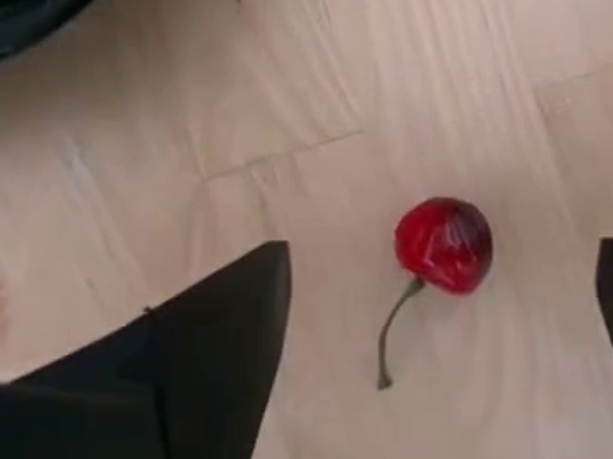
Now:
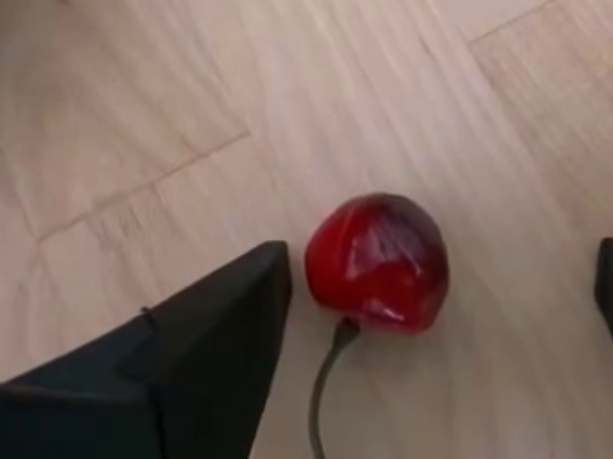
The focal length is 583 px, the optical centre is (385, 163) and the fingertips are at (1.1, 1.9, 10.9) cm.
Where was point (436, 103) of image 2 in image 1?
[502, 130]
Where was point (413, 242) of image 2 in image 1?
[473, 236]
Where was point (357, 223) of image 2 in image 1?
[438, 216]
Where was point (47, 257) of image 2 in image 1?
[209, 193]
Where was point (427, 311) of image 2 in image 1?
[472, 282]
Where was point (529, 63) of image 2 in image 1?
[575, 113]
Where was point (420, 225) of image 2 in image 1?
[479, 223]
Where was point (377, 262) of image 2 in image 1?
[447, 246]
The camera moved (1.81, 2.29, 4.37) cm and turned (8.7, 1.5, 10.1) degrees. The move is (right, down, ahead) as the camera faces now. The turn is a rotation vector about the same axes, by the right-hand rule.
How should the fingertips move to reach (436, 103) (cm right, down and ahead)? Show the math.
In image 1: (502, 130)
Lens distortion: small
Without the rotation = (502, 130) rotated by (-8.7, -1.5, -10.1) degrees = (487, 200)
Shift in y = 200 − 103 = 97 px
Pixels from centre = 200 − 163 = 37 px
Depth = (focal length × move down − pixels from centre × move ahead) ÷ shift = (583 × 2.29 − 37 × 4.37) ÷ 97 = (1335.07 − 161.69) ÷ 97 = 1173.38 ÷ 97 = 12.1 cm
Right of the camera = (x − centre x) × depth ÷ focal length = (436 − 385) × 12.1 ÷ 583 = 1.1 cm
Down from the camera = (y − centre y) × depth ÷ focal length = (103 − 163) × 12.1 ÷ 583 = -1.2 cm
Offset = (right, down, depth) − fingertips = (1.1, -1.2, 12.1) − (1.1, 1.9, 10.9) = (0.0, -3.1, 1.2) cm
Would the fingertips close on that exact spot? no
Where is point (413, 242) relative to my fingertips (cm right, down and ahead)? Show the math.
In image 1: (473, 236)
Lens distortion: small
Without the rotation = (473, 236) rotated by (-8.7, -1.5, -10.1) degrees = (479, 312)
Shift in y = 312 − 242 = 70 px
Pixels from centre = 312 − 163 = 149 px
Depth = (focal length × move down − pixels from centre × move ahead) ÷ shift = (583 × 2.29 − 149 × 4.37) ÷ 70 = (1335.07 − 651.13) ÷ 70 = 683.94 ÷ 70 = 9.8 cm
Right of the camera = (x − centre x) × depth ÷ focal length = (413 − 385) × 9.8 ÷ 583 = 0.5 cm
Down from the camera = (y − centre y) × depth ÷ focal length = (242 − 163) × 9.8 ÷ 583 = 1.3 cm
Offset = (right, down, depth) − fingertips = (0.5, 1.3, 9.8) − (1.1, 1.9, 10.9) = (-0.6, -0.6, -1.1) cm
Would the fingertips close on that exact spot? yes
